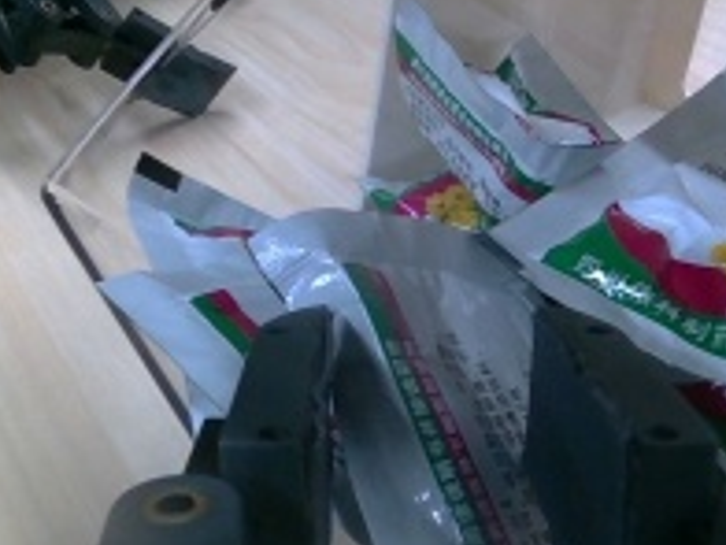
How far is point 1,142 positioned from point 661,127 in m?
0.230

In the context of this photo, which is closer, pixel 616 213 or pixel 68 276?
pixel 616 213

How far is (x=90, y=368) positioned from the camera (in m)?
0.221

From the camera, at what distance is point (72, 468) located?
20.0 cm

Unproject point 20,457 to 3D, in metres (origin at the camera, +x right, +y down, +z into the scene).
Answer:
(-0.088, 0.048, 0.204)

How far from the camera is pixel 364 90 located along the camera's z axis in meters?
0.296

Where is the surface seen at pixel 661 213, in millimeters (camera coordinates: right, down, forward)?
(53, -10, 143)

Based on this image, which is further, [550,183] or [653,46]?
[653,46]

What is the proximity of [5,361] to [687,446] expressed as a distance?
0.663 ft

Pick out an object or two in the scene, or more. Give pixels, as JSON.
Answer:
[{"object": "low clear acrylic tray", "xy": [135, 205]}]

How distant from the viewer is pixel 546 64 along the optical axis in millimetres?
210

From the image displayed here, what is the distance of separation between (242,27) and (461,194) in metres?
0.181

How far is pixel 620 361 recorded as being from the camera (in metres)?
0.087

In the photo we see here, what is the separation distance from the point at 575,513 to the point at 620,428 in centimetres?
1.3

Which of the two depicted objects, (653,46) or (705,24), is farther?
(705,24)

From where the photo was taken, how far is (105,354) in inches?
8.81

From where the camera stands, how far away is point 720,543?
2.66 inches

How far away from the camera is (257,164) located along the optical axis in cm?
27.4
